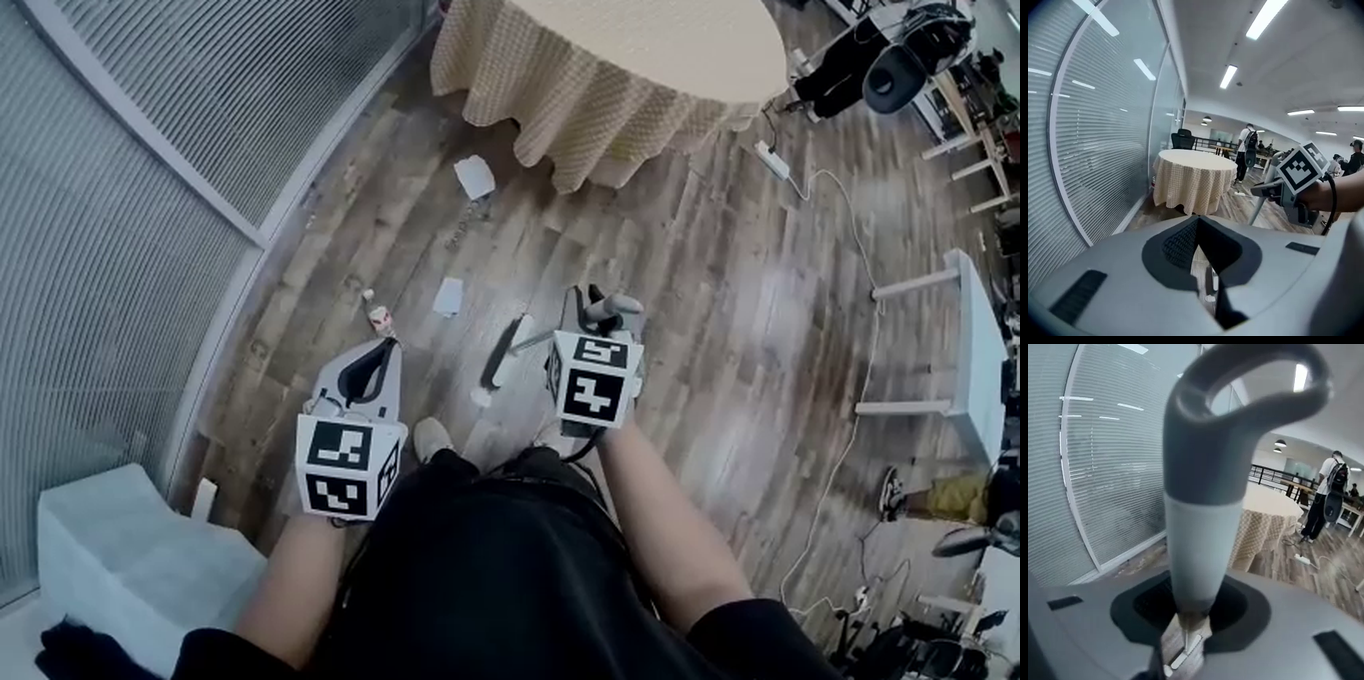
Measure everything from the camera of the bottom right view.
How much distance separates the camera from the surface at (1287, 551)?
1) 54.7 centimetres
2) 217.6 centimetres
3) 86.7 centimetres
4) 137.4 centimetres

4

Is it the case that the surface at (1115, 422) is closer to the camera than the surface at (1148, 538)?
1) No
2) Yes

2

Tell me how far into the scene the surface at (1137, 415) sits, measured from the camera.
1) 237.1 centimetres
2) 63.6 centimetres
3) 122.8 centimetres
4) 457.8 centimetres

2

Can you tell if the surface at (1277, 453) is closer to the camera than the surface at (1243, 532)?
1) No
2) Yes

1

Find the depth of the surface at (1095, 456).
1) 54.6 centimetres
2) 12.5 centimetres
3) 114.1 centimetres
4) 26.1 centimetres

1

